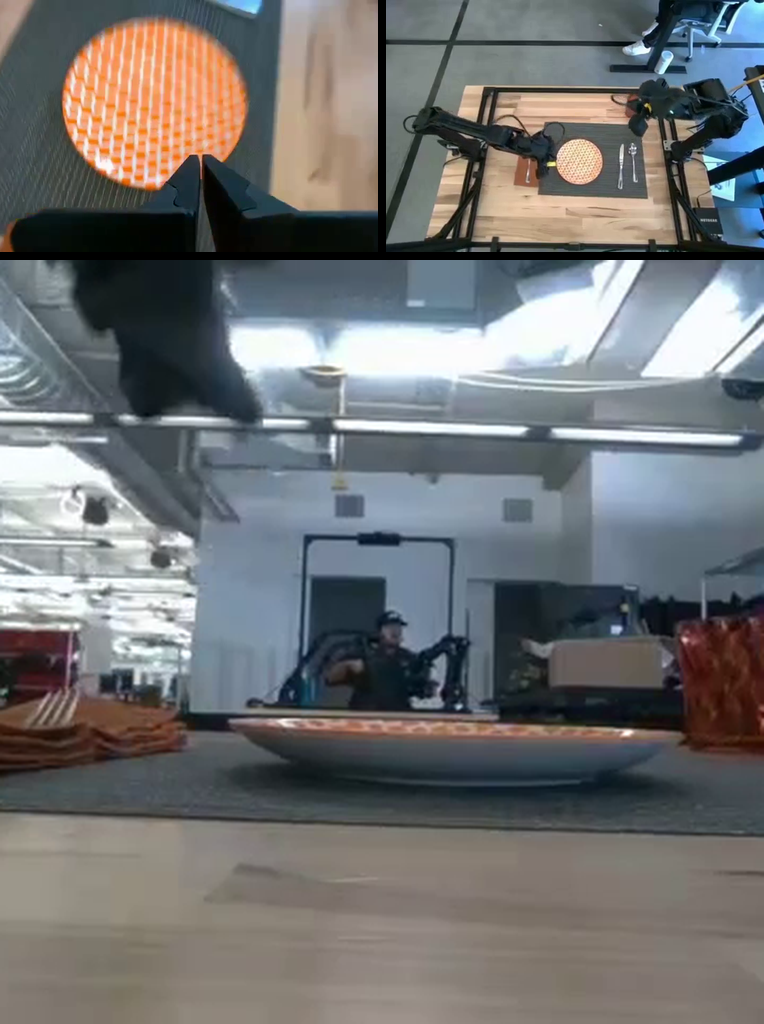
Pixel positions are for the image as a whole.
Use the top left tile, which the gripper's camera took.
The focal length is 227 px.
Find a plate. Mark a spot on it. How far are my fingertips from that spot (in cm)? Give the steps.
Where the fingertips would meet: pixel (194, 168), depth ≈ 11.0 cm
Plate: pixel (158, 98), depth ≈ 28.7 cm
Ahead = object depth − fingertip depth = 28.7 − 11.0 = 17.7 cm
Right of the fingertips ≈ -3.1 cm
Down from the fingertips ≈ -5.7 cm
Total distance = √(ahead² + right² + down²) = √(17.7² + (-3.1)² + (-5.7)²) = 18.9 cm
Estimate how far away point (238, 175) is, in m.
0.08
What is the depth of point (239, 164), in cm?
27.8
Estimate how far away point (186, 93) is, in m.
0.29
